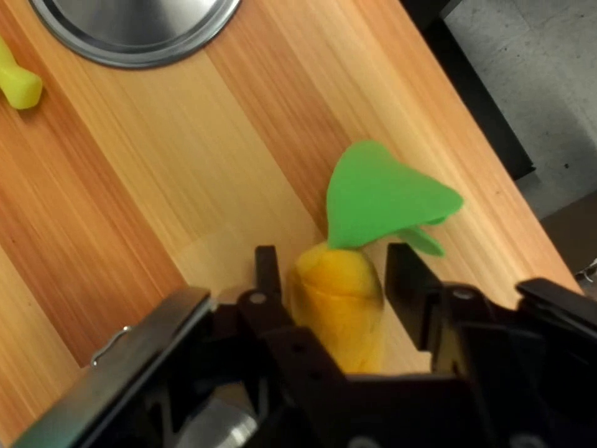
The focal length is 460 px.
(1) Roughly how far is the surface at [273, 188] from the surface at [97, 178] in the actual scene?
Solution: 3.1 in
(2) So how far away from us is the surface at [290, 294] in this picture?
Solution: 6.8 in
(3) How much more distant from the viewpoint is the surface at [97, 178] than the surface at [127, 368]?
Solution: 4.1 in
